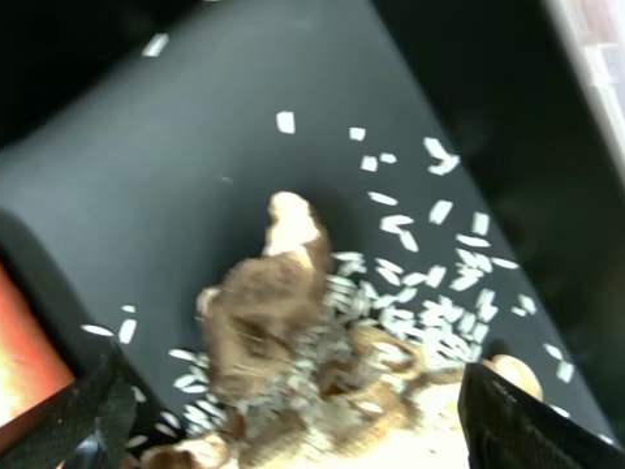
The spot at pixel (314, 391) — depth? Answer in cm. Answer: 12.1
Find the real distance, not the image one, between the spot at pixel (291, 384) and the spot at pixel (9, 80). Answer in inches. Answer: 4.1
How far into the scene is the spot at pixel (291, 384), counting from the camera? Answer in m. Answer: 0.124
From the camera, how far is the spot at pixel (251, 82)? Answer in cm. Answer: 10.7
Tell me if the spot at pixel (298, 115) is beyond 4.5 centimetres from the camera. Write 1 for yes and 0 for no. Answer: 1
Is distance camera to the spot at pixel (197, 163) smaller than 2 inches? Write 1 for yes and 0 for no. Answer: 0
